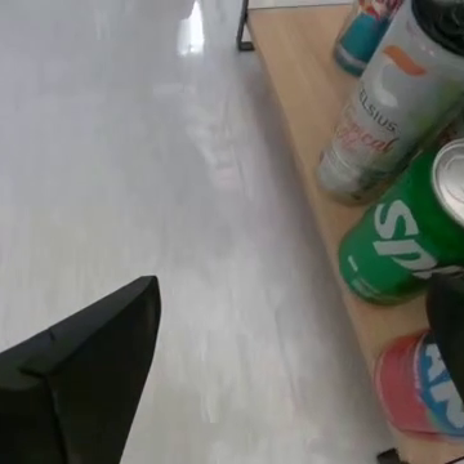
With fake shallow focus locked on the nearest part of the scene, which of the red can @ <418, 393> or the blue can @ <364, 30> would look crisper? the red can
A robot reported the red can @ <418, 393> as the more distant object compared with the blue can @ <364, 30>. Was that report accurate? no
